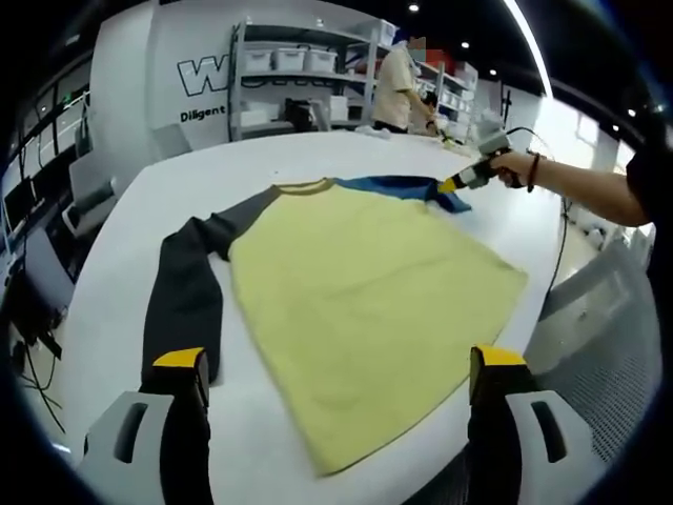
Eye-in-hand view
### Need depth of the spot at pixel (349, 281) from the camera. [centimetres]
About 23.9 centimetres

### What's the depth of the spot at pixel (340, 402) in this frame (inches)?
About 5.5 inches

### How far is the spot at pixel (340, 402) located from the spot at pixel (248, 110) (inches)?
About 87.1 inches

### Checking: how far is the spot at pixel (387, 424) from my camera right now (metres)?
About 0.125 metres

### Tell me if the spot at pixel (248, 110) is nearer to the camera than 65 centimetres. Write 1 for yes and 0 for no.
0

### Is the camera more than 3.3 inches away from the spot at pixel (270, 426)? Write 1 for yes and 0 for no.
1

